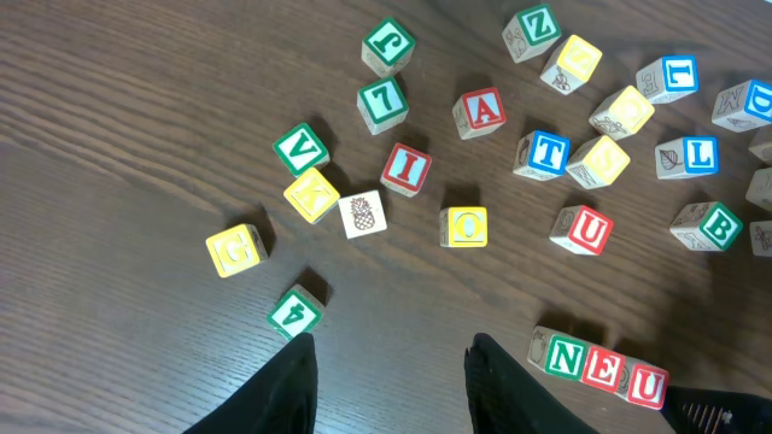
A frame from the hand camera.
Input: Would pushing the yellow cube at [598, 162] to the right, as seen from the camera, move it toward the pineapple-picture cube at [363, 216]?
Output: No
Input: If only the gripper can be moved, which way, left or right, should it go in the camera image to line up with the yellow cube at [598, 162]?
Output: Right
